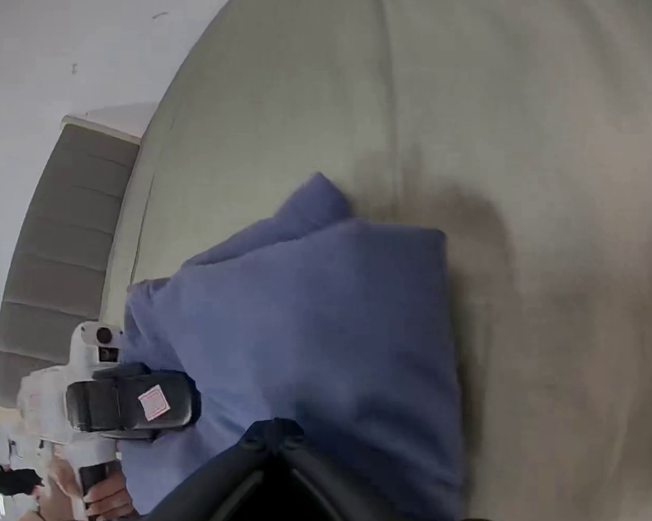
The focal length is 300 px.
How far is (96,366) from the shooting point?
174 millimetres

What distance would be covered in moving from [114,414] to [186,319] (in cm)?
9.4

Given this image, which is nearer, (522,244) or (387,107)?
(522,244)

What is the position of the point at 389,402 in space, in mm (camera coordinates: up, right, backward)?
(-45, 22, -88)

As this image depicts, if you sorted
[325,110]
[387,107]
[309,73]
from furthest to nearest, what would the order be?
1. [309,73]
2. [325,110]
3. [387,107]

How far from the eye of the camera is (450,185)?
10.3 cm

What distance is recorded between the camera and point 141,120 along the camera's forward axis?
3.337ft

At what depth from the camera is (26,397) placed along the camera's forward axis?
0.143 m

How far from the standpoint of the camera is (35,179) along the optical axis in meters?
1.068

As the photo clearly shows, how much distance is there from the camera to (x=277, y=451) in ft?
0.246

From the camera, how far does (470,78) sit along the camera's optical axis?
0.104 meters

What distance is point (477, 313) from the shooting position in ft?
0.285

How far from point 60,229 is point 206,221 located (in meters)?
0.925

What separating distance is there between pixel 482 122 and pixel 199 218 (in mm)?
234

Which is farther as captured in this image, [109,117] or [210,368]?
[109,117]

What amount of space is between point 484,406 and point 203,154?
0.329m

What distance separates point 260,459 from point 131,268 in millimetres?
489

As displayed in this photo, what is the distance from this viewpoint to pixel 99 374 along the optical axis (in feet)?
0.505

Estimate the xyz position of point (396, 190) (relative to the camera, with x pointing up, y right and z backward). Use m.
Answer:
(0.028, 0.029, -0.118)

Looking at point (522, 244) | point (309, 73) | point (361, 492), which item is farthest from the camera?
point (309, 73)

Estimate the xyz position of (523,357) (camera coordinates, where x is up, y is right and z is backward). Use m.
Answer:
(-0.026, 0.060, -0.073)

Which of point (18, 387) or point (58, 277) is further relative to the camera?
point (58, 277)

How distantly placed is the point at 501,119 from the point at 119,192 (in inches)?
47.94
